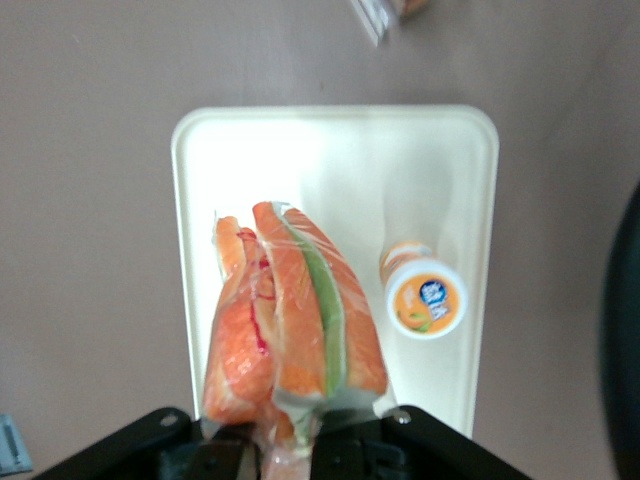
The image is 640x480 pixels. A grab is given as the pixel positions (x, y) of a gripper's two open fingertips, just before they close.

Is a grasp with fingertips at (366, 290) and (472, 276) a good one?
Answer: Yes

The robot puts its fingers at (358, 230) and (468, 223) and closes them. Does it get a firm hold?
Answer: No

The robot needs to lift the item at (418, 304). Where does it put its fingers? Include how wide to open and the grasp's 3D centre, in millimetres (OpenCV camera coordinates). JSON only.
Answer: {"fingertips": [[374, 309], [465, 263]], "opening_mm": 75, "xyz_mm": [71, 35, 287]}

